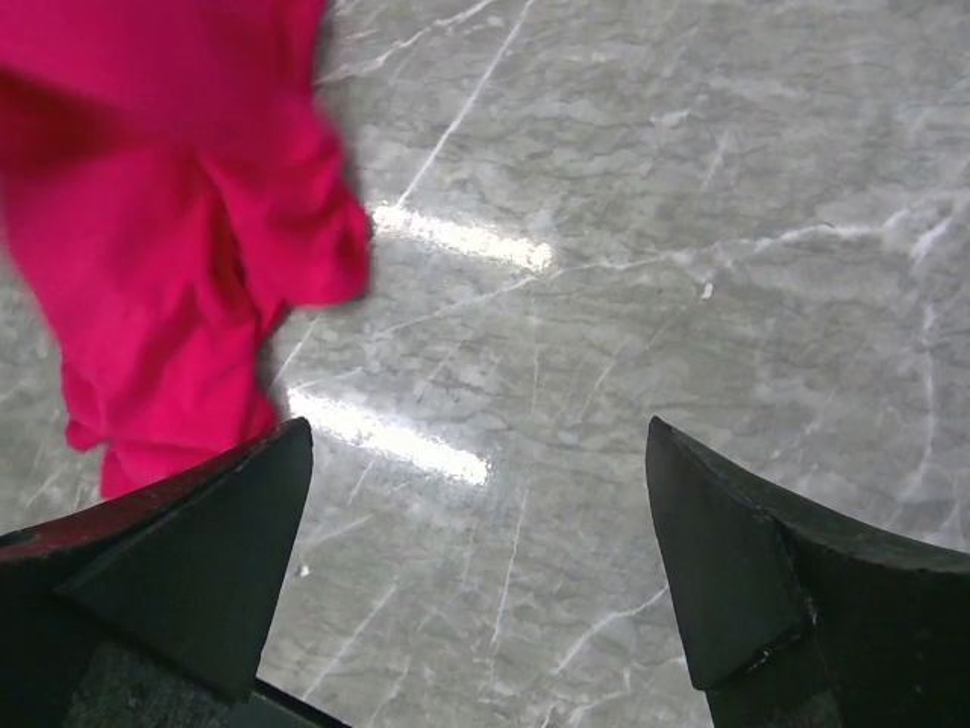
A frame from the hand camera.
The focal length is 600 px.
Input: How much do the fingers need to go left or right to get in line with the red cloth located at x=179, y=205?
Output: Left: 17.0 cm.
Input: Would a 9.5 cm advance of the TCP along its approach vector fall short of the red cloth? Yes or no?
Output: Yes.
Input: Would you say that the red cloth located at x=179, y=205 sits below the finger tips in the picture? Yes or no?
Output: No.
